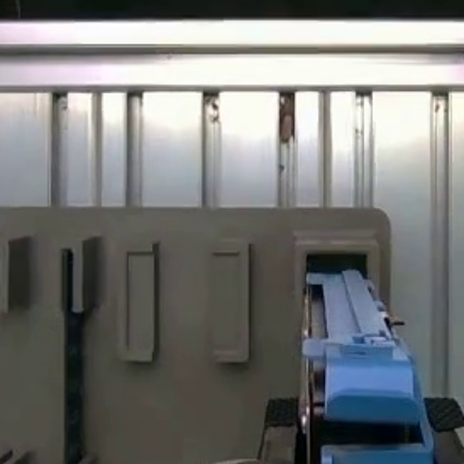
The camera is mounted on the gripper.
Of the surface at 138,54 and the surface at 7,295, the surface at 138,54 is lower.
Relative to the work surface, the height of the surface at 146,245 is 1.8 cm.
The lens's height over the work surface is 34.8 cm.
